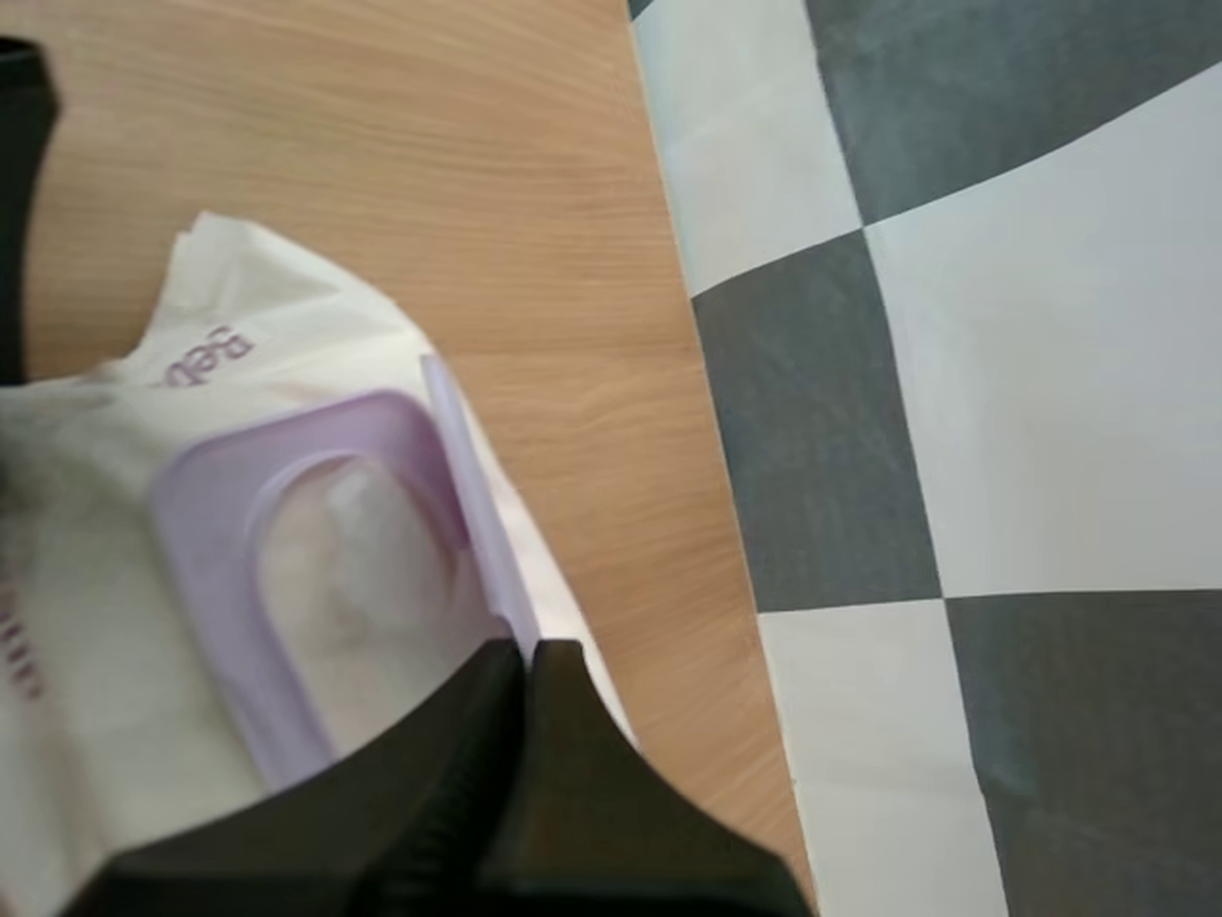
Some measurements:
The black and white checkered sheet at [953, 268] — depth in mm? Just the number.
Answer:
283
